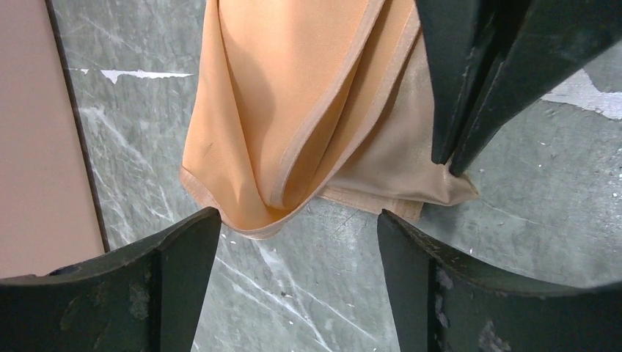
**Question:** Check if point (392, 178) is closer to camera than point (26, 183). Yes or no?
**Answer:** yes

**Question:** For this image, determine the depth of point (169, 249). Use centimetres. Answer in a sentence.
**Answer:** The z-distance from the camera to point (169, 249) is 9.7cm.

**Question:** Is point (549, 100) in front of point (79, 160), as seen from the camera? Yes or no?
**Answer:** yes

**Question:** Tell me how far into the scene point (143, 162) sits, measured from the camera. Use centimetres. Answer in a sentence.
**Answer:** The depth of point (143, 162) is 25.2cm.

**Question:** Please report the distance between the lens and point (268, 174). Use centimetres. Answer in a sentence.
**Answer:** Point (268, 174) has a depth from the camera of 16.1cm.

